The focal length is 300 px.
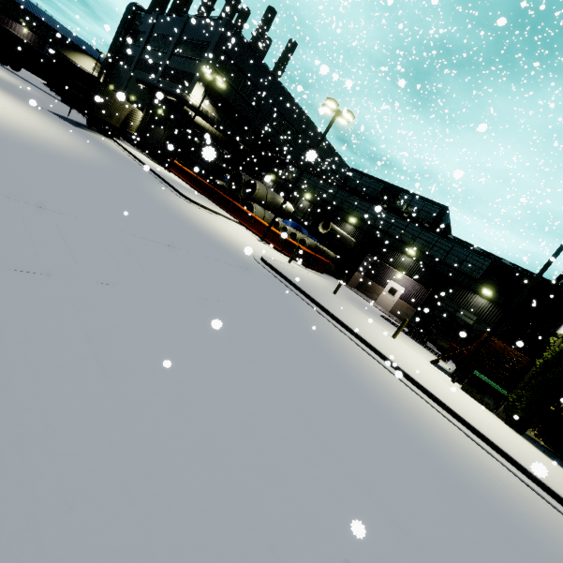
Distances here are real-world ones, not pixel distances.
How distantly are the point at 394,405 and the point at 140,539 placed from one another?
6973mm

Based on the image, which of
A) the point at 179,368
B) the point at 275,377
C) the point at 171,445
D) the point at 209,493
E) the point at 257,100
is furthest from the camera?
the point at 257,100

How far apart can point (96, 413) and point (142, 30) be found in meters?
52.1

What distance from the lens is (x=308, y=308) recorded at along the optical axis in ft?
39.4

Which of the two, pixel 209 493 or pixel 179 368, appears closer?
pixel 209 493

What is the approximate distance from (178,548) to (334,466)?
2.55 m

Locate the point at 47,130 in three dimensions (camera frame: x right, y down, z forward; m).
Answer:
(-11.60, -7.48, 14.73)

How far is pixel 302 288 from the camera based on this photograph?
13422mm

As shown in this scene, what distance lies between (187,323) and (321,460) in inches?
126

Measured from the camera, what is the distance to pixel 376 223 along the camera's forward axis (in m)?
26.6

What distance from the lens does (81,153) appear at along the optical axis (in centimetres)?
1441

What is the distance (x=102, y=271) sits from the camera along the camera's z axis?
5582 millimetres

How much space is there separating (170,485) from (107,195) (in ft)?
33.9

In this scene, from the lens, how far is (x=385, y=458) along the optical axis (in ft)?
17.3

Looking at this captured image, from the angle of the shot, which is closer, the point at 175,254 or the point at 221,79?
the point at 175,254

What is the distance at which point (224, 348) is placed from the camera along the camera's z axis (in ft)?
18.1

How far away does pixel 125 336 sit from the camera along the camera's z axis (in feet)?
14.0

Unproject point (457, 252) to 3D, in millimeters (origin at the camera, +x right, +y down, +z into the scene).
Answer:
(13286, -2198, 22626)

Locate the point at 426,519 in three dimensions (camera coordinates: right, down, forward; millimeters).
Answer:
(2127, 3480, 4435)

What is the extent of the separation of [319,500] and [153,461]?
2.05 m

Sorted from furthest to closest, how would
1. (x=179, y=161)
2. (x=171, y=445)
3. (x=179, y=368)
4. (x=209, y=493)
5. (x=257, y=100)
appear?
(x=257, y=100)
(x=179, y=161)
(x=179, y=368)
(x=171, y=445)
(x=209, y=493)

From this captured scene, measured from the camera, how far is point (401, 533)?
12.8ft

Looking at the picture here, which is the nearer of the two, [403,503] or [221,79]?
[403,503]
